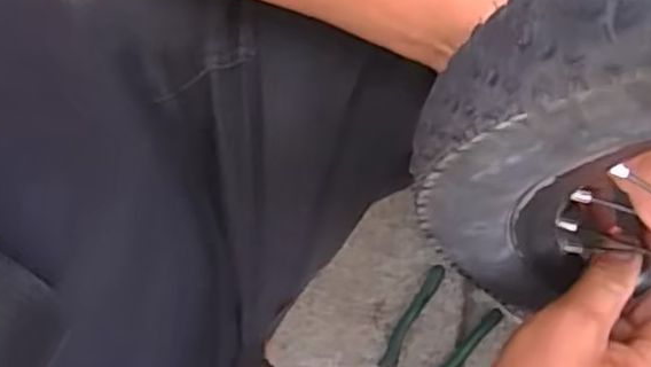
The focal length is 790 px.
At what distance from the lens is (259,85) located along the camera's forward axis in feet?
1.541

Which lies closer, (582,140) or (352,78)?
(582,140)

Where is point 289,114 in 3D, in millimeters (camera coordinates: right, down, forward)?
(-20, -41, 470)

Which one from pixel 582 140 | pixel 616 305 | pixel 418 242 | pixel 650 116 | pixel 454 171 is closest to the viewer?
pixel 650 116

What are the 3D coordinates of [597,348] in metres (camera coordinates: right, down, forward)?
(0.127, 0.078, 0.362)

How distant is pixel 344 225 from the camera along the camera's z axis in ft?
1.704

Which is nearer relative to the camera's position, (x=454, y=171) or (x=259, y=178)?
(x=454, y=171)

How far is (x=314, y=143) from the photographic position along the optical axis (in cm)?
47.4

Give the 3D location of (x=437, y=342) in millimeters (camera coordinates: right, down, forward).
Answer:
(121, 169, 853)

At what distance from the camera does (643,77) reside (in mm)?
152

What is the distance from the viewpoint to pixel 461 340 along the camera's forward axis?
850 mm

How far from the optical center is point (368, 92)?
457 millimetres

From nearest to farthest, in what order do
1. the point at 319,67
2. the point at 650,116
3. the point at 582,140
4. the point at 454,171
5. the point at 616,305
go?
the point at 650,116, the point at 582,140, the point at 454,171, the point at 616,305, the point at 319,67

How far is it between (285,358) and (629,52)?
0.757m

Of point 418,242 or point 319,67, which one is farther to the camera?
point 418,242

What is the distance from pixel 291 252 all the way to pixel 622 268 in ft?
0.663

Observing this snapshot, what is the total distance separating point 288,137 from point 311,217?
2.02 inches

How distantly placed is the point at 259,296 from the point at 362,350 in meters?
0.403

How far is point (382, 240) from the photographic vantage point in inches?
35.42

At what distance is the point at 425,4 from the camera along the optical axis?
1.171ft

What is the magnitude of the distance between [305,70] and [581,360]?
220 mm

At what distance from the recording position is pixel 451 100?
0.236 metres

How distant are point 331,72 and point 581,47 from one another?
0.297 metres
